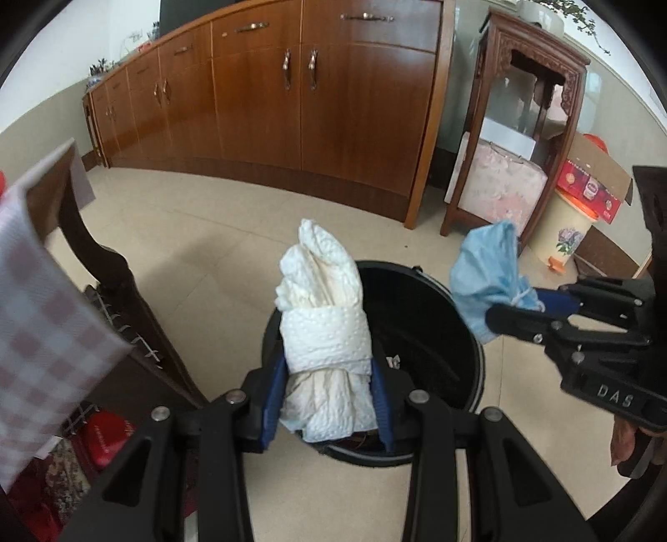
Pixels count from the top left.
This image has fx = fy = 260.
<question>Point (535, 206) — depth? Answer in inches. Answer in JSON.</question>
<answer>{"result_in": 21.9}</answer>
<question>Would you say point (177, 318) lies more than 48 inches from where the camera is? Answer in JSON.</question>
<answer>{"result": false}</answer>
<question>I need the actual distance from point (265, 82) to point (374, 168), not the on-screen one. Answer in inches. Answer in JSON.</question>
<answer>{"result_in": 18.2}</answer>
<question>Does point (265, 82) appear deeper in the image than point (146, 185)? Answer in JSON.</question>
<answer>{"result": false}</answer>
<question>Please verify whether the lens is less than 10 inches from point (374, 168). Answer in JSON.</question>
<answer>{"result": false}</answer>
